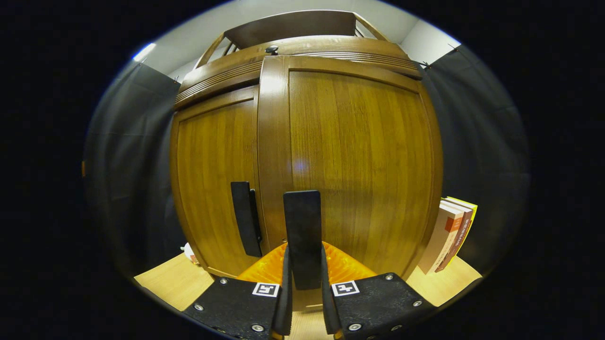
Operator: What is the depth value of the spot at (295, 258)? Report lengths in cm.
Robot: approx. 11.8 cm
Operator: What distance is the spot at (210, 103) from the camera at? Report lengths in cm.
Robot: approx. 18.8 cm
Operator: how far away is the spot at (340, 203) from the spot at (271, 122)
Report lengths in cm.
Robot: approx. 13.1 cm
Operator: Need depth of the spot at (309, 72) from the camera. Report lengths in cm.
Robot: approx. 15.5 cm
